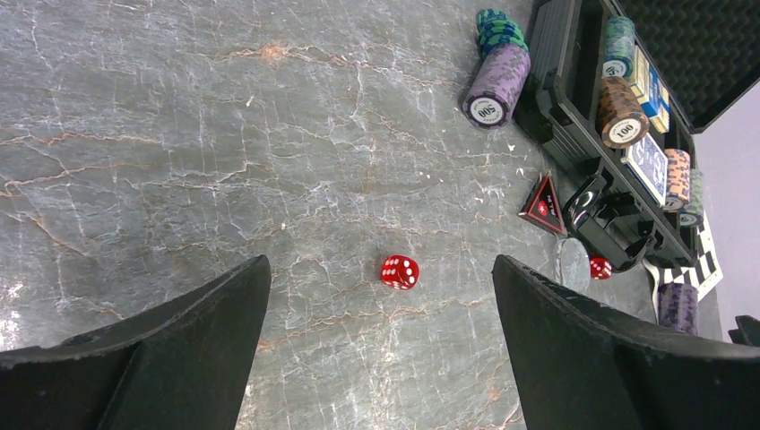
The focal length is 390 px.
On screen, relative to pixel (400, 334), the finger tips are higher.
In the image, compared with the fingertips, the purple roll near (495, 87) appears higher.
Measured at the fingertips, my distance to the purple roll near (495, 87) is 21.4 cm.
